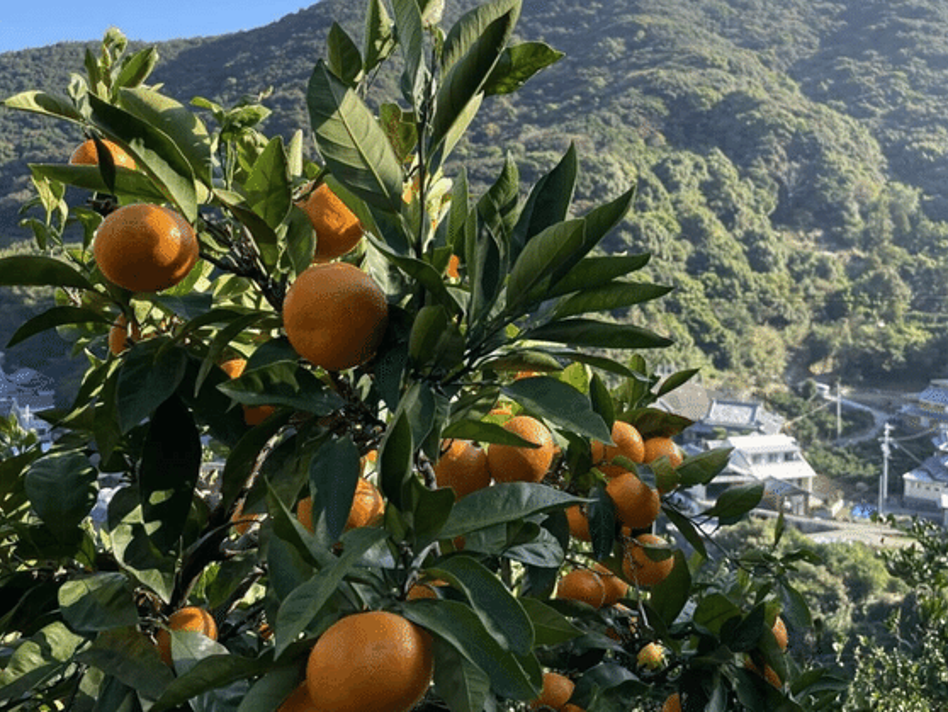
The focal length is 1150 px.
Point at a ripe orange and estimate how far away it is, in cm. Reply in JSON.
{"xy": [335, 315], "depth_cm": 70.4}
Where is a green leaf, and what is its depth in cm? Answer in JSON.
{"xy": [19, 274], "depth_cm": 72.3}
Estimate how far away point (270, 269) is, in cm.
72.7
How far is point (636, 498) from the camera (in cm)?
76.4
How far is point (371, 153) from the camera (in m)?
0.703
